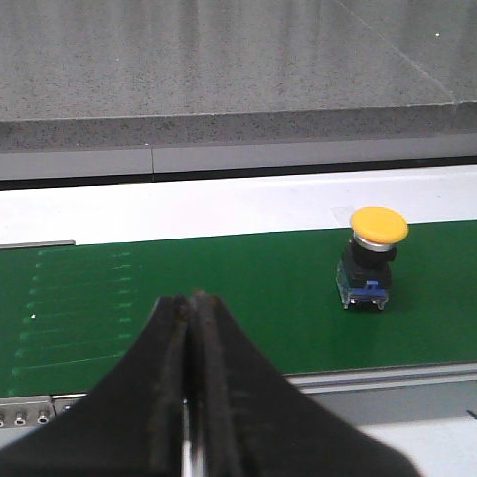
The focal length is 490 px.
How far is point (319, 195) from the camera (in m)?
0.615
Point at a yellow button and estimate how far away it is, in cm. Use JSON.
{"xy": [382, 226], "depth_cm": 35.3}
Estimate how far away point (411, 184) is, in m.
0.633
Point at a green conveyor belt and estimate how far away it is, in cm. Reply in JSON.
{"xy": [55, 313], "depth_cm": 37.7}
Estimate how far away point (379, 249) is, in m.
0.351
